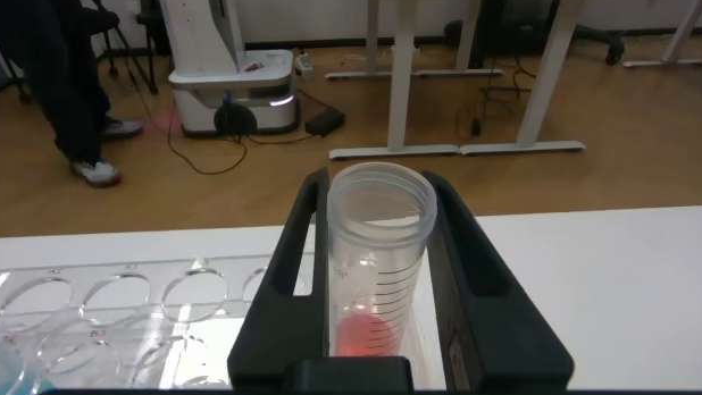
### Is the spot at column 60, row 58 at a shallower depth than the spot at column 619, row 292?
No

### Say the depth of the spot at column 548, row 338.
0.081 metres

### Compare the spot at column 59, row 207 with the spot at column 174, row 284: which one is closer to the camera?
The spot at column 174, row 284

### the spot at column 231, row 70 vs the spot at column 427, row 294, which is further away
The spot at column 231, row 70

### Measure the spot at column 548, row 338 to the spot at column 174, row 284, straight line.
0.162 metres

